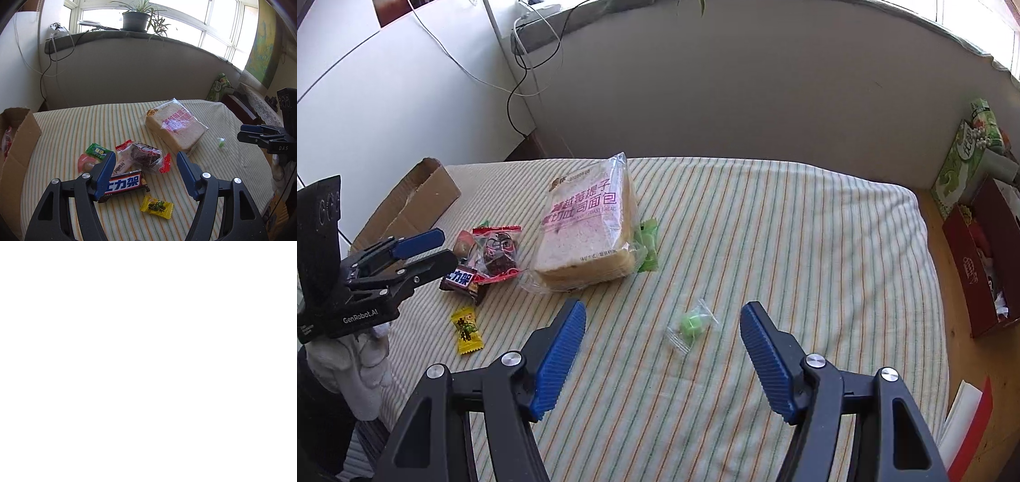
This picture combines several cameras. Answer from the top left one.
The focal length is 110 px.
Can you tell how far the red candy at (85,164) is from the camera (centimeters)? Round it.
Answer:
15 centimeters
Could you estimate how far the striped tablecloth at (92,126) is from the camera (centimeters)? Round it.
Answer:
22 centimeters
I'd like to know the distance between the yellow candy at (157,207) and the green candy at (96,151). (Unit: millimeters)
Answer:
128 millimeters
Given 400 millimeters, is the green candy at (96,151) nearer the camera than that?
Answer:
yep
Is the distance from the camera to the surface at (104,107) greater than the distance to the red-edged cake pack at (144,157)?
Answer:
yep
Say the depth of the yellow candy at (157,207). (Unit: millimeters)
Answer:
123 millimeters
